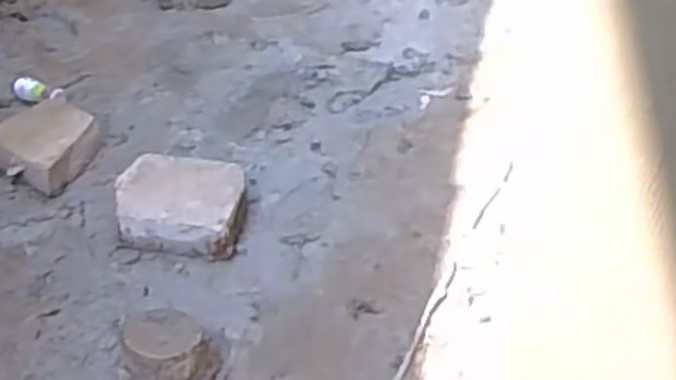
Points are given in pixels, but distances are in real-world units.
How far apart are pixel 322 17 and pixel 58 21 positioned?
2.195 feet

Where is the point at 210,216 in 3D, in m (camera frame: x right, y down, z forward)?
(-0.218, 0.045, 1.510)

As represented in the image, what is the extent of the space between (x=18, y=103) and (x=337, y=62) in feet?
2.389

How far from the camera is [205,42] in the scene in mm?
2147

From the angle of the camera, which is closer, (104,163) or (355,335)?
(355,335)

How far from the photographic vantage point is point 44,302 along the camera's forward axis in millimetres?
1436

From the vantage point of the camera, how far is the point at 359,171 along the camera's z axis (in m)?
1.723

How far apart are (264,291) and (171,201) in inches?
9.28

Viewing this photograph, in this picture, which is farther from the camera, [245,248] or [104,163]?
[104,163]

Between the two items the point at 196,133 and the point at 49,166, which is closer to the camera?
the point at 49,166

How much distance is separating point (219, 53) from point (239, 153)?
0.442m

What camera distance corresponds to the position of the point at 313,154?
1.765 meters

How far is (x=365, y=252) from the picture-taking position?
60.19 inches

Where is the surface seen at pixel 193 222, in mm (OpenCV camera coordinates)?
(-247, 56, 1513)

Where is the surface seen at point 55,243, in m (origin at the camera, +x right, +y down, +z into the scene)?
(-0.507, 0.098, 1.547)

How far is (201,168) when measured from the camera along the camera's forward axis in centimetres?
159.7

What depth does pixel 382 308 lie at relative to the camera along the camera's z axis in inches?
56.20

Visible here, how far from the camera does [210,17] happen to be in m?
2.211

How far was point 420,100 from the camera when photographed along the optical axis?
1.908 m

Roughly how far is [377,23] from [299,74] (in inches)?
11.45

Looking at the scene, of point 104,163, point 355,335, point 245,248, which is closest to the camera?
point 355,335

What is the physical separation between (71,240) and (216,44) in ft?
2.509

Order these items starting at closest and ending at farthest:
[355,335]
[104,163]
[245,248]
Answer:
[355,335] → [245,248] → [104,163]
